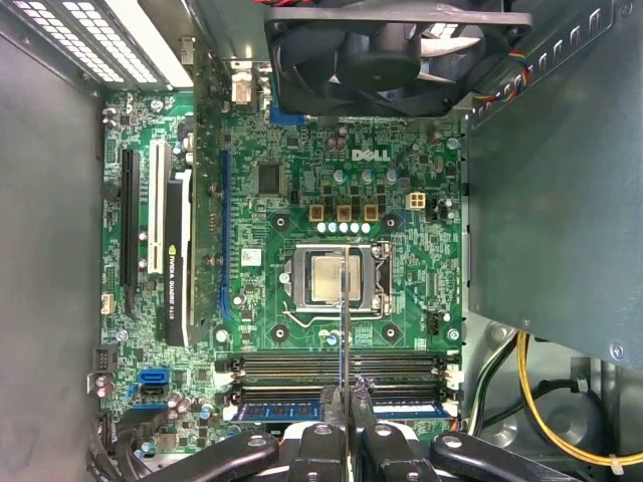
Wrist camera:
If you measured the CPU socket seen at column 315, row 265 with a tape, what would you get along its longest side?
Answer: The length of the CPU socket seen at column 315, row 265 is about 0.068 m.
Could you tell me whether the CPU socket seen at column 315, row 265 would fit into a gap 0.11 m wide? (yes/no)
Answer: Yes
